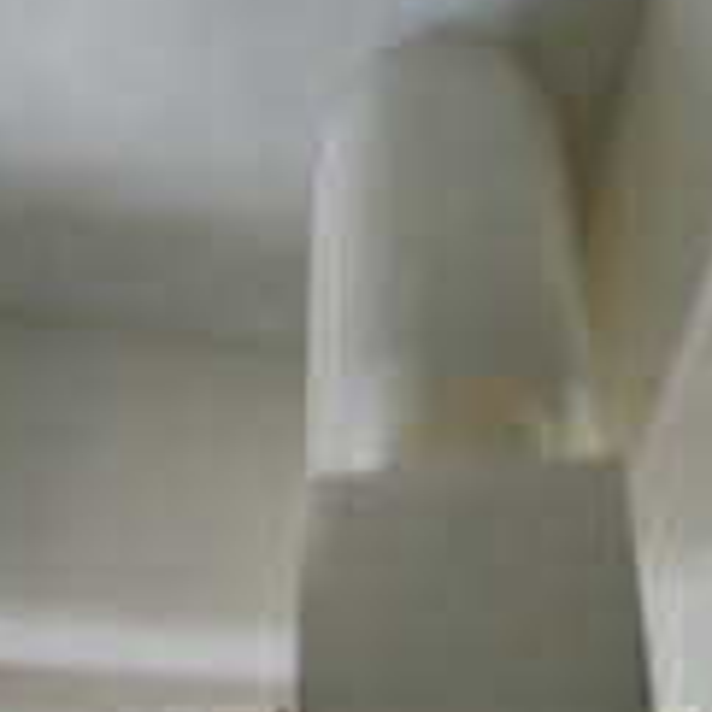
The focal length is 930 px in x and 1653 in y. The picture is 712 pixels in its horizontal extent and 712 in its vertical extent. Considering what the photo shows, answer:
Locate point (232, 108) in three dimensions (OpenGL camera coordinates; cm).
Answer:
(-1.5, 1.7, -11.2)

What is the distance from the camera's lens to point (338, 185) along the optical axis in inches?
4.32

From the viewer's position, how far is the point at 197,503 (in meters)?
0.12

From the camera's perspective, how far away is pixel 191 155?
0.380ft

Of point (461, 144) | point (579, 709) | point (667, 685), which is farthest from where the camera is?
point (667, 685)

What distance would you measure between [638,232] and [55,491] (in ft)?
0.24

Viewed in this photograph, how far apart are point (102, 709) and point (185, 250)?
0.121 ft

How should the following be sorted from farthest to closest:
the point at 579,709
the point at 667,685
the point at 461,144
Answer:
the point at 667,685 → the point at 461,144 → the point at 579,709

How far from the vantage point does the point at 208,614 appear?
11.7 cm

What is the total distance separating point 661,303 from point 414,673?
42 mm

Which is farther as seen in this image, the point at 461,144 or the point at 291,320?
the point at 291,320

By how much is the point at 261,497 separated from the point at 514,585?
5.6cm

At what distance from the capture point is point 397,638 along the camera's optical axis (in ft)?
0.24

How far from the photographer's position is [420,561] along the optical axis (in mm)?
75

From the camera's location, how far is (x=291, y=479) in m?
0.13

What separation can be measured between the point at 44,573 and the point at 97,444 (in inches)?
0.47

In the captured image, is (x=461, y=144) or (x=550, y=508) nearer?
(x=550, y=508)

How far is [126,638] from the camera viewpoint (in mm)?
117

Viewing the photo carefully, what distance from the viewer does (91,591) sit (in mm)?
116

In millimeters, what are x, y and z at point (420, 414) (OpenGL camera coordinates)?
(7, -3, -95)

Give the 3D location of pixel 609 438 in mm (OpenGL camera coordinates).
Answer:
(31, -6, -111)

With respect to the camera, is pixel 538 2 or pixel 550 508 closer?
pixel 550 508

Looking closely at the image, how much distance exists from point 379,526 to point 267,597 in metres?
0.05
